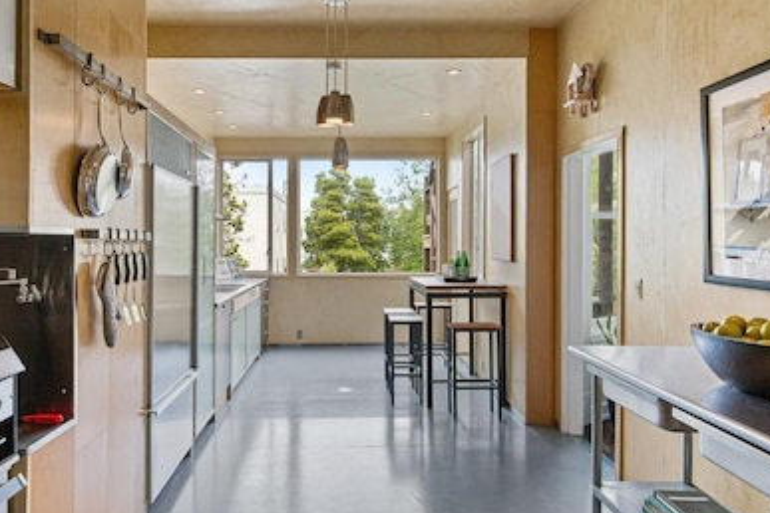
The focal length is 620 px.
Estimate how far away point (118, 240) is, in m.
2.47
